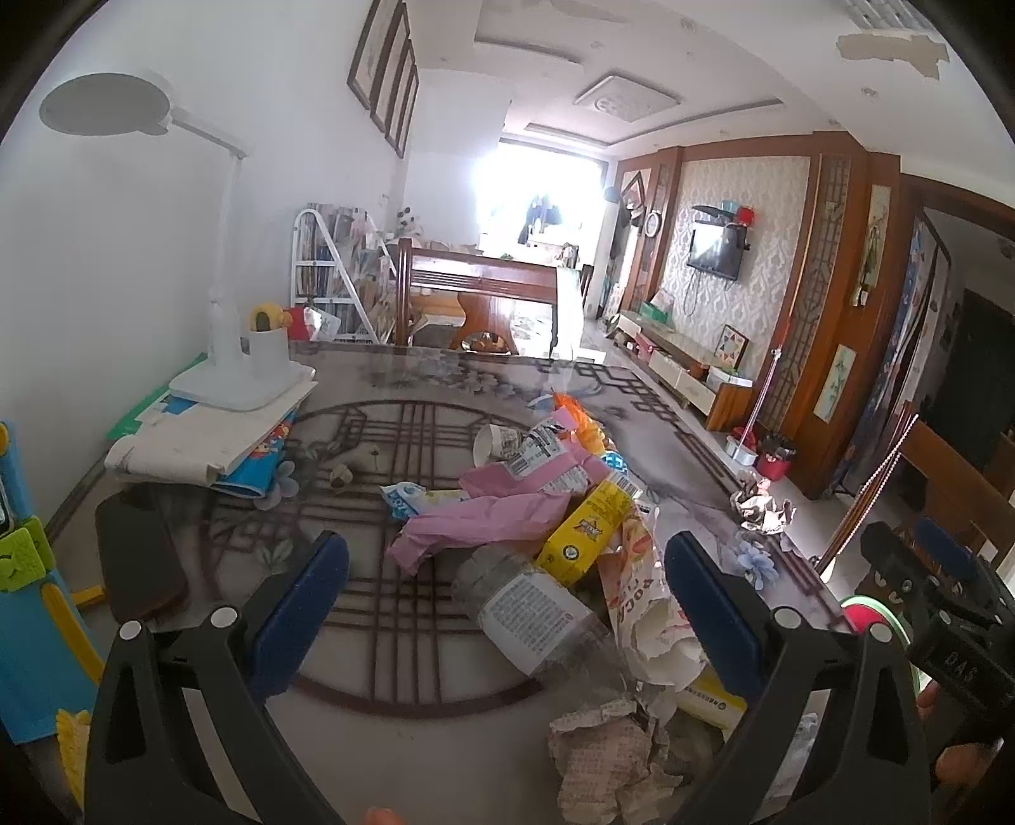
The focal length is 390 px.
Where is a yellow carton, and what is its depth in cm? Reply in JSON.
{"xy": [587, 533], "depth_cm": 28.8}
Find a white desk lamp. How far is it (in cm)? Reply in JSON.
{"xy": [229, 355], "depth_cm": 44.5}
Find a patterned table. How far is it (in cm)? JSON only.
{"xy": [394, 648], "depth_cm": 23.3}
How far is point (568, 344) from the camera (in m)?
0.815
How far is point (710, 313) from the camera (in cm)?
296.8
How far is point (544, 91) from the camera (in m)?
2.545
